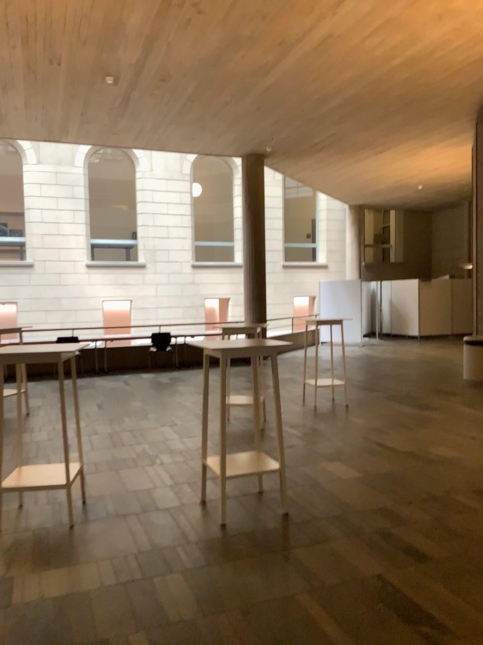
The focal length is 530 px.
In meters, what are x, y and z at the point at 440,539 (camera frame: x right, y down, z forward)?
(1.21, 1.34, 3.29)

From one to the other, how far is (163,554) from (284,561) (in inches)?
27.8

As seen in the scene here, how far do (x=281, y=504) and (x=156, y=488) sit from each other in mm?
1023

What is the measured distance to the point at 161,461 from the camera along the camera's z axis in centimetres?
484

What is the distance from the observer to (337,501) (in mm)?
3881

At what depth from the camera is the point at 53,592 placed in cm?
274

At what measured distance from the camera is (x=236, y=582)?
2.80 meters

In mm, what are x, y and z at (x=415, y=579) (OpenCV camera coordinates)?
(908, 1360, 2814)

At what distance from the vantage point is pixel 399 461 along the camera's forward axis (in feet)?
15.5

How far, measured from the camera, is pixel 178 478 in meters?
4.39

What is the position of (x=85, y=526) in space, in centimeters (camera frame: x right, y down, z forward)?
(-103, 135, 351)

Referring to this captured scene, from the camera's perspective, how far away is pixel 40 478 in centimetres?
363

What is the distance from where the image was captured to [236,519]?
11.7ft

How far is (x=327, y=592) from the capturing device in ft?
8.83
